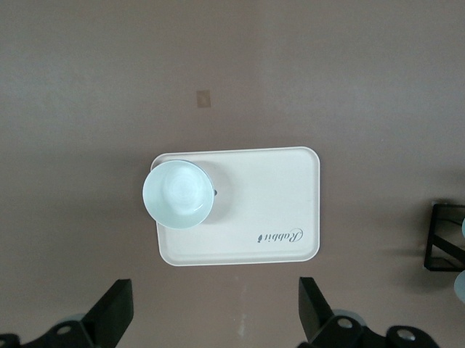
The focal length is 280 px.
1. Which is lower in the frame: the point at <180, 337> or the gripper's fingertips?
the point at <180, 337>
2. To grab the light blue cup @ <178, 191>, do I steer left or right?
left
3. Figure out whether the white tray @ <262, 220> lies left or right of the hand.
right
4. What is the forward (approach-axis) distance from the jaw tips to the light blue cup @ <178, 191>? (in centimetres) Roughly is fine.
35
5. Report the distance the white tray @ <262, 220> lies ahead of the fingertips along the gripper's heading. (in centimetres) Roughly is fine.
37
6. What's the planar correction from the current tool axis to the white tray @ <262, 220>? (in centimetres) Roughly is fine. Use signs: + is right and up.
6, -5
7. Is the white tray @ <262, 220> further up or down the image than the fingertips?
up
